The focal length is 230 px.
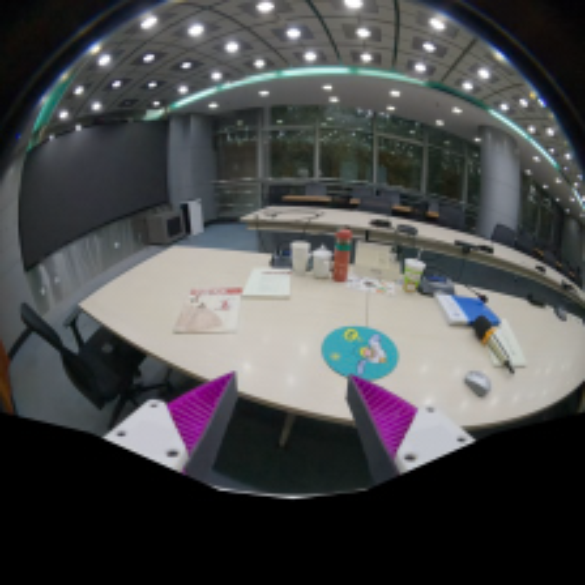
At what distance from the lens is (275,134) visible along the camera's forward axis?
4503 mm

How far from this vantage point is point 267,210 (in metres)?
2.637

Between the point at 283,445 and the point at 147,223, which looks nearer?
the point at 283,445

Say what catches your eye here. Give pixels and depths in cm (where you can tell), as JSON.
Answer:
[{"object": "small pale mouse", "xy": [476, 382], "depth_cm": 41.9}, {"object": "long cream table", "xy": [262, 335], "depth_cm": 67.0}, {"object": "dark chair", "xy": [79, 359]}, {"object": "reddish magazine", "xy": [210, 312], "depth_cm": 76.6}]

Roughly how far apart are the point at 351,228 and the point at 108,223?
153.39 inches

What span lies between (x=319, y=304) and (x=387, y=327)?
25.8 cm

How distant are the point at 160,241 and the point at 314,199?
307.1 cm

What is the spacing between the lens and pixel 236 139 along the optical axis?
15.054 ft

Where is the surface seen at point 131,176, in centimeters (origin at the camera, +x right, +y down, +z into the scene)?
(-301.8, -216.5, 303.0)

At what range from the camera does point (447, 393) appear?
0.444 metres

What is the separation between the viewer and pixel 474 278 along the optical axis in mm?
2775

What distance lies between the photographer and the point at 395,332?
0.676m

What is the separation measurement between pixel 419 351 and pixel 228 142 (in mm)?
5963

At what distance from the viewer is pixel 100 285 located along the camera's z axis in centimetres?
277.2

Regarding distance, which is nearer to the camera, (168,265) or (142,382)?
(168,265)

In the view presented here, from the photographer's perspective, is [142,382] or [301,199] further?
[301,199]

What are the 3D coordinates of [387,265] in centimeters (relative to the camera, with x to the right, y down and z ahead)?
(44.6, -12.6, 100.7)

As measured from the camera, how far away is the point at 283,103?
3.781m
